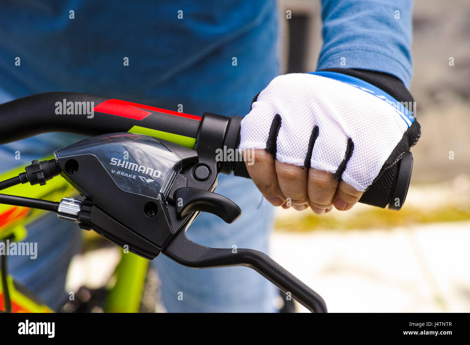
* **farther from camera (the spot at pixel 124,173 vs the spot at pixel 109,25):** spot at pixel 109,25
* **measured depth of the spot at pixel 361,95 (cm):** 35
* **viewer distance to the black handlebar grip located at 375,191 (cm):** 36
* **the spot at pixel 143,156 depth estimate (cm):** 35
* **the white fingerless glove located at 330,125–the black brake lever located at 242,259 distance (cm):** 10
